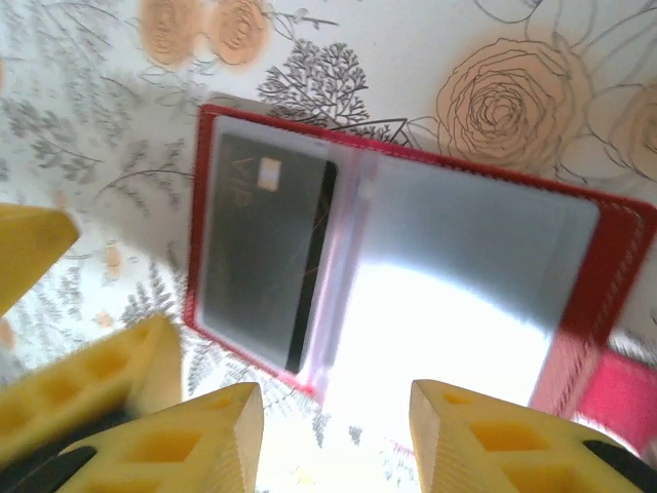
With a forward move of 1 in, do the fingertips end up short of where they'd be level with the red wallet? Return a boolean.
True
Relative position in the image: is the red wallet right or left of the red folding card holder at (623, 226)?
Left
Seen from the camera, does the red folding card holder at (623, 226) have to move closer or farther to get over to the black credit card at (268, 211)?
Farther
